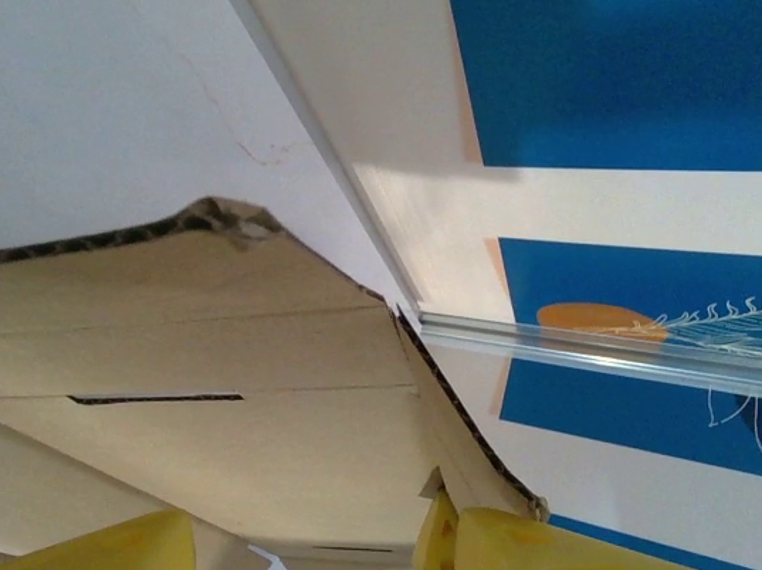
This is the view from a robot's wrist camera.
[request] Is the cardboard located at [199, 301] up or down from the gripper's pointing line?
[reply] up
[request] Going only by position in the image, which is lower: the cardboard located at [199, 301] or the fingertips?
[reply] The fingertips
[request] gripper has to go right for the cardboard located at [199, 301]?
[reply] No
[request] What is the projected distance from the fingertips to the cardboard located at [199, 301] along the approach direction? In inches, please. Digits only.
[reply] 0.4
